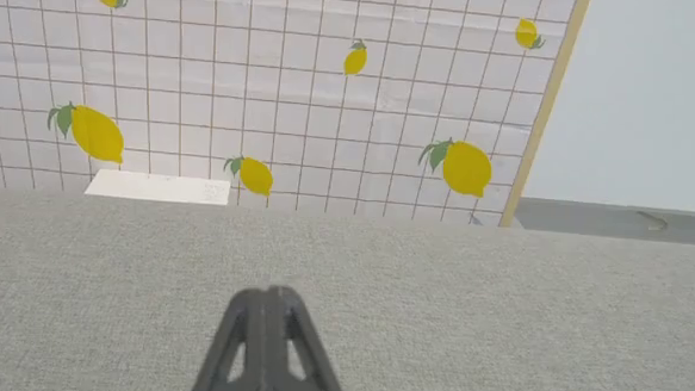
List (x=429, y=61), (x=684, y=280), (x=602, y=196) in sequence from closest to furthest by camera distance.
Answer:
(x=684, y=280) < (x=429, y=61) < (x=602, y=196)

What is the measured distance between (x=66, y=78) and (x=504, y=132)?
2.257 feet

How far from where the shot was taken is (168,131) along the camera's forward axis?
919 millimetres

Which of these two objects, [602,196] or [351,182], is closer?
[351,182]

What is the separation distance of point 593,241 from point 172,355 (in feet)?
1.137

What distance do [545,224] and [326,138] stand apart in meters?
0.576

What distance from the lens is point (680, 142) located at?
1.236 m

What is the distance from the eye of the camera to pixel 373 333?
1.038ft

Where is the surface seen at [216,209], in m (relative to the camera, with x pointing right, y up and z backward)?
(-0.100, -0.009, -0.437)

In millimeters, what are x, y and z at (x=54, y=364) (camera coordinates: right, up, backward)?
(-141, -80, -255)

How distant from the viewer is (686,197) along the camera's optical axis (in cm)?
129.7

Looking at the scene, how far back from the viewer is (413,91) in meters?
0.933

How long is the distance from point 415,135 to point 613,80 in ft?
1.411

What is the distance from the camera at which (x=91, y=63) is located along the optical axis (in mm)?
857

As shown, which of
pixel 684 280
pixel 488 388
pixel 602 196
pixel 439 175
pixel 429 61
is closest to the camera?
pixel 488 388

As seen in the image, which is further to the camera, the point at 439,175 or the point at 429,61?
the point at 439,175

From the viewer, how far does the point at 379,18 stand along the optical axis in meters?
0.879

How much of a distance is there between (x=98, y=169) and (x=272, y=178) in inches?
11.60

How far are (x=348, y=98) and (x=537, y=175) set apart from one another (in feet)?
1.607

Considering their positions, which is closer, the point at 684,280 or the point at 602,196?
the point at 684,280

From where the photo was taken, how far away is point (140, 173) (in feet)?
3.107

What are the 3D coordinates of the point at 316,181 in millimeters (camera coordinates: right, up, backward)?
(-53, 23, -987)

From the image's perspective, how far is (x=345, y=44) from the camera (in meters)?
0.890
